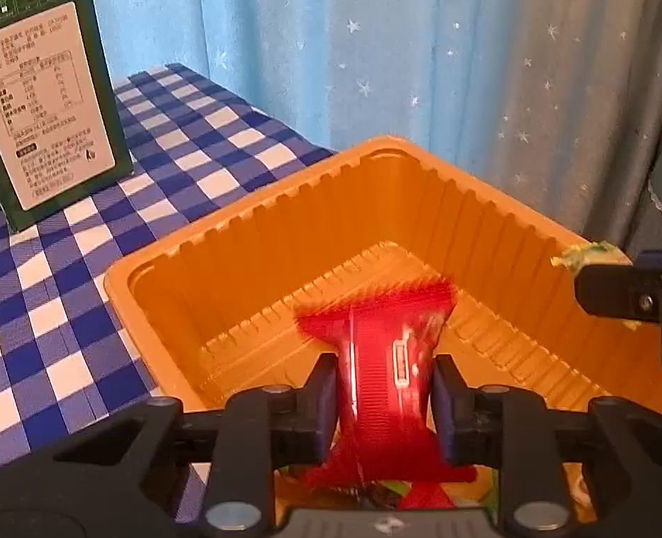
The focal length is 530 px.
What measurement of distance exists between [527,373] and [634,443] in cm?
21.5

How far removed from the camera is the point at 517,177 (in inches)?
45.63

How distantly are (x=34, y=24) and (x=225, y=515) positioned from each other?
392 millimetres

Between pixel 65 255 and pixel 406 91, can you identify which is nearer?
pixel 65 255

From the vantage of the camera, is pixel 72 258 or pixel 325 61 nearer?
pixel 72 258

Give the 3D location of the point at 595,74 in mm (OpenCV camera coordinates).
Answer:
(533, -396, 920)

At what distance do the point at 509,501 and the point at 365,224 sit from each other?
0.293 m

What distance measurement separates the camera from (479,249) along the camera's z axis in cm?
30.7

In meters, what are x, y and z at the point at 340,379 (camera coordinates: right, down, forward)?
(0.002, 0.029, 0.135)

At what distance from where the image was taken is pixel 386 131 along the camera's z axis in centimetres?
88.1

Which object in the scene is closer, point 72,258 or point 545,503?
point 545,503

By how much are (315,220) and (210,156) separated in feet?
0.595

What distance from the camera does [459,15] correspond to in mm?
805

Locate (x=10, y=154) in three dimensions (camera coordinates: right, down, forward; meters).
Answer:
(-0.260, -0.086, 0.358)

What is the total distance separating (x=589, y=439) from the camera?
85 mm

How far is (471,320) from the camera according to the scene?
308mm

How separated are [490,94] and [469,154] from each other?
14.5cm

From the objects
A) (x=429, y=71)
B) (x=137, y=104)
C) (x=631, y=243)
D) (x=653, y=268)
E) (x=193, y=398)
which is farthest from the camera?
(x=631, y=243)

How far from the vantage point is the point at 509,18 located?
0.882 m

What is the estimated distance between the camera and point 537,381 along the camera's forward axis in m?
0.271

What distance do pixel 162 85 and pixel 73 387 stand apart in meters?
0.433

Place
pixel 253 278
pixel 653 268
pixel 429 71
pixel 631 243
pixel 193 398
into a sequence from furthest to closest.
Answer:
pixel 631 243 > pixel 429 71 > pixel 253 278 > pixel 193 398 > pixel 653 268

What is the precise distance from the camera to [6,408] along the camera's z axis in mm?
272
